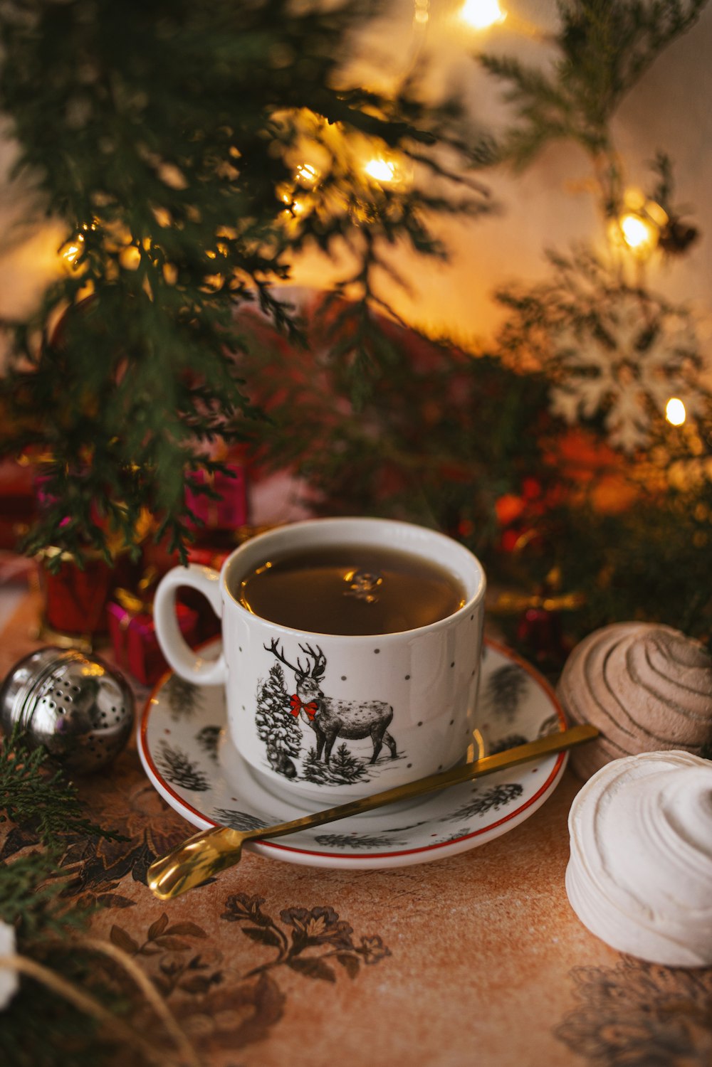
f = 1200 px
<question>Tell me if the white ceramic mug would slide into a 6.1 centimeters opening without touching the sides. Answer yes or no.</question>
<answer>No</answer>
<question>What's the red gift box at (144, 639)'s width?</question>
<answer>2.9 centimeters</answer>
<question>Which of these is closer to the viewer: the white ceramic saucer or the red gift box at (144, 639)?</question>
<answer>The white ceramic saucer</answer>
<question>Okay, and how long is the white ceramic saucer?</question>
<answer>13.6 centimeters</answer>
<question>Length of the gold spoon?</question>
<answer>14.2 centimeters</answer>
